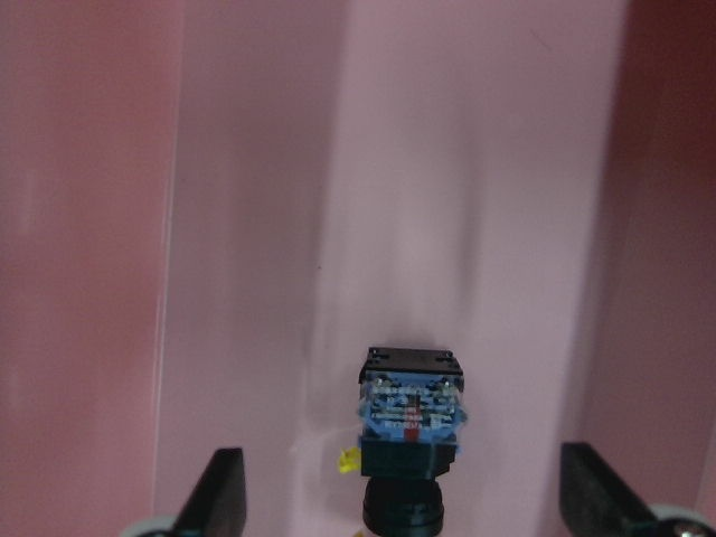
Prompt: For this image, determine the depth of the spot at pixel 660,364.
A) 0.31 meters
B) 0.19 meters
C) 0.50 meters
D) 0.81 meters
Response: B

Prompt: How far is the spot at pixel 157,499 from me, looking through this camera?
A) 0.13 meters
B) 0.21 meters
C) 0.06 meters
D) 0.09 meters
Response: B

Prompt: The spot at pixel 213,151 is how far from the camera?
A) 0.19 meters
B) 0.10 meters
Response: A

Prompt: How far would I have to move to get from the spot at pixel 298,197 to the spot at pixel 213,151 in a straight line?
A) 0.03 meters
B) 0.12 meters
C) 0.06 meters
D) 0.02 meters
Response: A

Prompt: Looking at this photo, what's the depth of the spot at pixel 302,473?
A) 0.29 meters
B) 0.20 meters
Response: B

